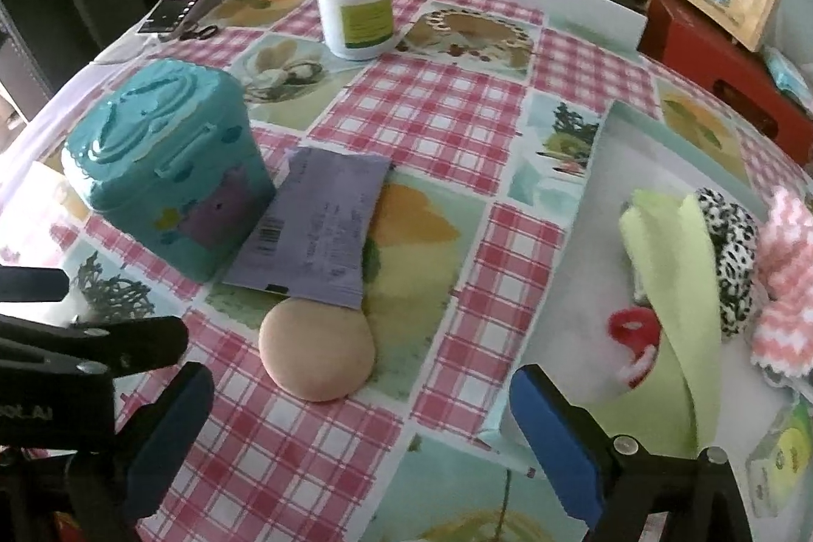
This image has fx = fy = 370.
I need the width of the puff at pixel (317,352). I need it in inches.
2.1 inches
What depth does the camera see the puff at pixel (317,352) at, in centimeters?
15.2 centimeters
